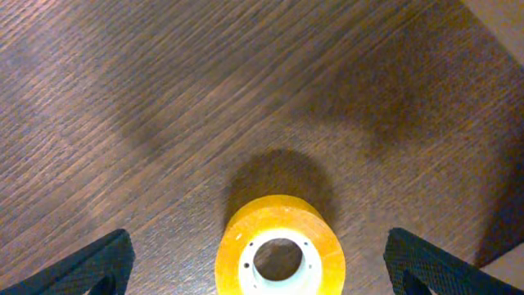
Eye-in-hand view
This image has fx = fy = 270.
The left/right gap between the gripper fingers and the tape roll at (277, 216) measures 0.007 metres to the right.
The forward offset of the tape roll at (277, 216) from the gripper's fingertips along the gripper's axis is 0.015 metres.
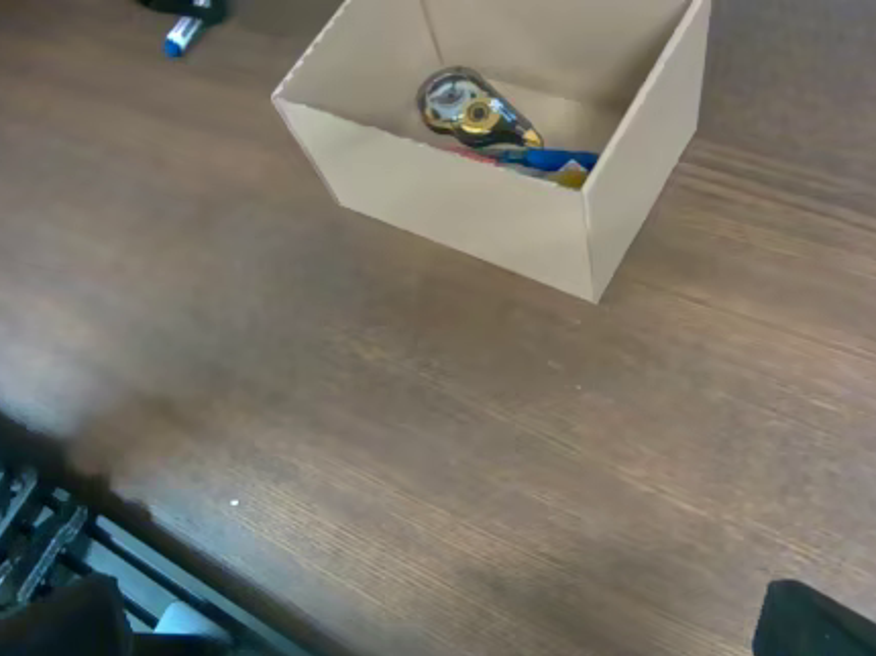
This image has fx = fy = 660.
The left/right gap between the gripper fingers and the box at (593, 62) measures 0.088 metres to the right.
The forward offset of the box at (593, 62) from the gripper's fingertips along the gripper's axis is 0.369 metres.
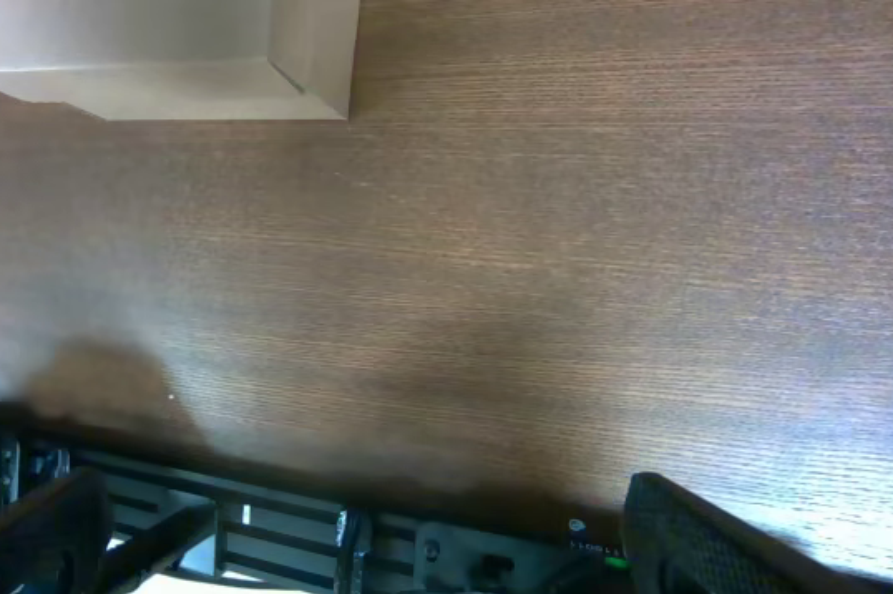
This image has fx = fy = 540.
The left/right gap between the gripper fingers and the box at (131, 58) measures 0.117 metres to the left.
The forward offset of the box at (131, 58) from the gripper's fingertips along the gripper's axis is 0.212 metres.
